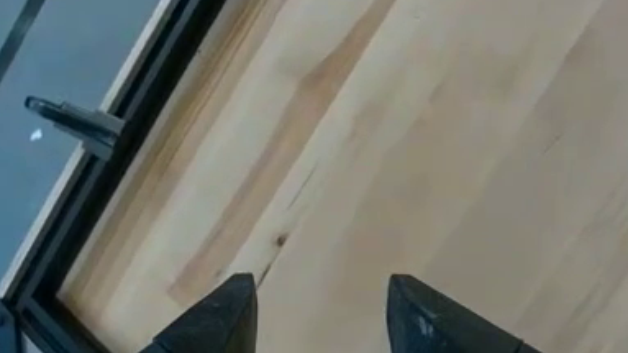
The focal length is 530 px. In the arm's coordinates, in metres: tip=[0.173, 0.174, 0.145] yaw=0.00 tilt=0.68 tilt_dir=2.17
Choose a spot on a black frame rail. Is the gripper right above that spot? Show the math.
Black frame rail: at (30, 314)
Going straight down, the gripper lands at: (441, 308)
Offset right in the image ≈ -0.242 m
Offset up in the image ≈ -0.002 m
Image right, in the arm's axes = (cos(yaw), sin(yaw)) = (cos(0.00), sin(0.00)) = (1.000, 0.000)
Image up, in the arm's axes = (-sin(yaw), cos(yaw)) = (0.000, 1.000)
Move = offset right × image right + offset up × image up = -0.242 × (1.000, 0.000) + (-0.002) × (0.000, 1.000) = (-0.242, -0.002) m
New position = tip + move = (0.173, 0.174) + (-0.242, -0.002) = (-0.069, 0.172) m
Length of the move = √((-0.242)² + (-0.002)²) = 0.242 m
Lined up (within 0.02 m)? 0.242 ≥ 0.02, so no
